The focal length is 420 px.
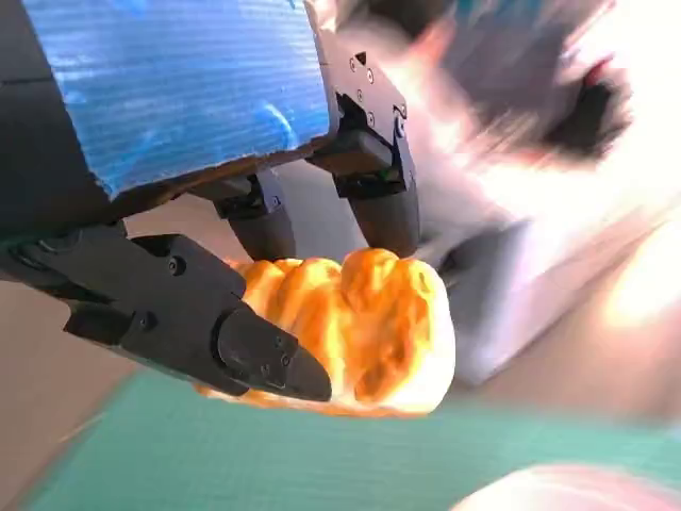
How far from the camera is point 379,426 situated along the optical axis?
0.371 m

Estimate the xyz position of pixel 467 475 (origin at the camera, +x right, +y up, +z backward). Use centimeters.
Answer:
(10.3, -17.4, -33.1)

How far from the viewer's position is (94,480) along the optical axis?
300 millimetres

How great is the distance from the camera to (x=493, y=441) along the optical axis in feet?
1.198

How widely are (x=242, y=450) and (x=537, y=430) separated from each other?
0.263 meters

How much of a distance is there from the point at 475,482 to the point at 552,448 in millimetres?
87

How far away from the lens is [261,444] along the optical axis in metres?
0.344

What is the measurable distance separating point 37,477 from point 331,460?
0.704 feet

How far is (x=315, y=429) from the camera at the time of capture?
0.362 meters

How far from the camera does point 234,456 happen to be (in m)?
0.330

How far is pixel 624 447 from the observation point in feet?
1.199

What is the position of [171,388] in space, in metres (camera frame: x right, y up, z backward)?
(-0.159, -0.123, -0.393)

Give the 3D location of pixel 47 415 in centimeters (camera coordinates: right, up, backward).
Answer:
(-24.7, -13.4, -35.0)

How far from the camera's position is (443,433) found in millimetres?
368

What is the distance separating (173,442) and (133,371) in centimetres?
10.6

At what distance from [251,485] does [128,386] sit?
163 millimetres

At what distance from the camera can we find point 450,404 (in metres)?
0.403

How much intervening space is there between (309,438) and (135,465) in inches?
5.31
